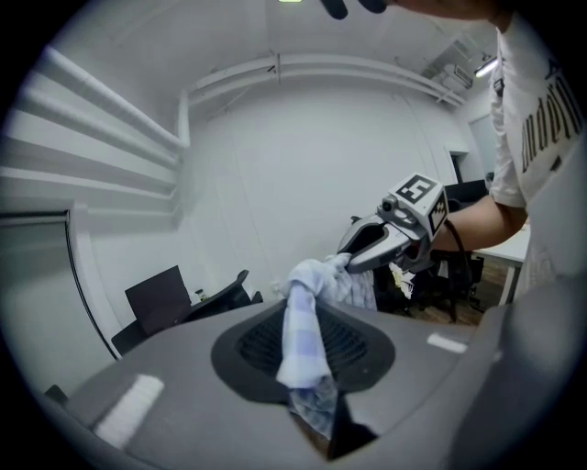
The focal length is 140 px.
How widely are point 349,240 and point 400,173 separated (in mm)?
1928

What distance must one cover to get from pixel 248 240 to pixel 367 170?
155.9 centimetres

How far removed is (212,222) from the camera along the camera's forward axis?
53.95 inches

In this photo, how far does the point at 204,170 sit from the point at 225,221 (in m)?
0.649

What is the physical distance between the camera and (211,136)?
1.290 m

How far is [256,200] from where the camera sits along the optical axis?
1386 mm

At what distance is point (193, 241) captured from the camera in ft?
4.426

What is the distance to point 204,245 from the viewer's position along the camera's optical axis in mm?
1378

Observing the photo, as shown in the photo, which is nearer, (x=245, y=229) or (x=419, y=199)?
(x=419, y=199)

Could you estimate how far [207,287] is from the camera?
139.5cm

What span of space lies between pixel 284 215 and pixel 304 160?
24.89 inches

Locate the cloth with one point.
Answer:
[302, 335]

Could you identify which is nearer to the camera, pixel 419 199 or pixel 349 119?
pixel 419 199

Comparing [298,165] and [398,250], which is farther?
[298,165]

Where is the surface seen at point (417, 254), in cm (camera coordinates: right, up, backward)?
(19.8, -3.4, -17.9)

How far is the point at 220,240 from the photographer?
139.0 centimetres

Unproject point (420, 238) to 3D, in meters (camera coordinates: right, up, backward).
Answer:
(0.181, -0.007, -0.159)

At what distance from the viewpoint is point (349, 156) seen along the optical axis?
1.402 metres
